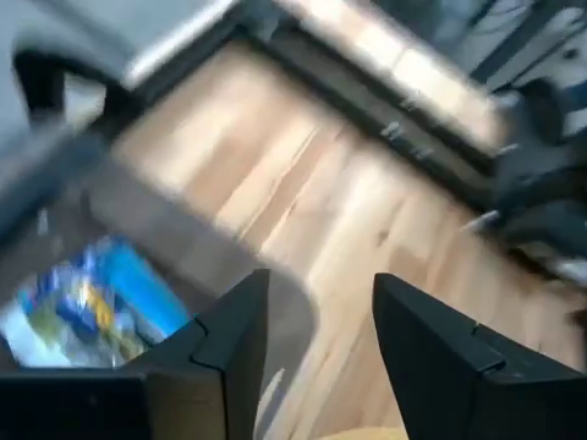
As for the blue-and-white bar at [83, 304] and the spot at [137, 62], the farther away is the spot at [137, 62].
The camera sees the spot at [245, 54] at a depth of 39cm.
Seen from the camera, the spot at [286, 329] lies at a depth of 22cm.
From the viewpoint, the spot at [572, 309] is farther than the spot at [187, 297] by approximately 12cm.
